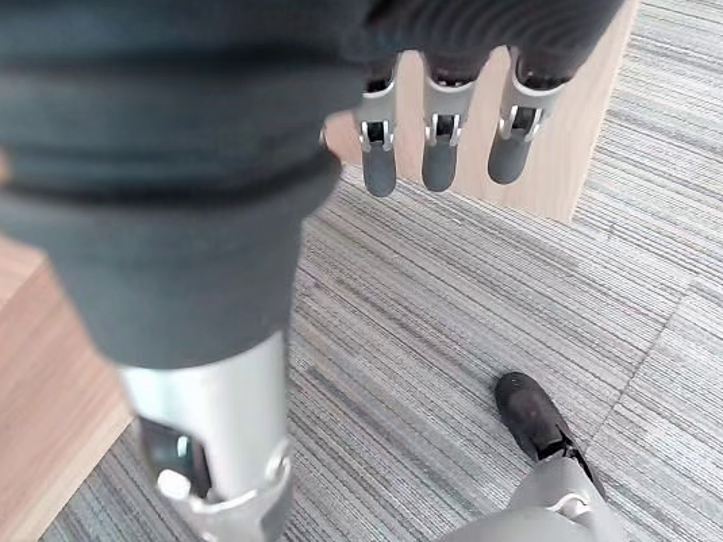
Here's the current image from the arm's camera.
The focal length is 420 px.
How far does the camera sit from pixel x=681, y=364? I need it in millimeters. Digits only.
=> 557
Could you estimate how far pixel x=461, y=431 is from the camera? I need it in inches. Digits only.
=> 22.4
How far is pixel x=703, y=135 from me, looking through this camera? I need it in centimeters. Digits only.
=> 66.5
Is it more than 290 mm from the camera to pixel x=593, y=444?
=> Yep
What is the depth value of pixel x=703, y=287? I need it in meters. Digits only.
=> 0.585
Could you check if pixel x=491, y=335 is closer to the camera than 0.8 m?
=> Yep
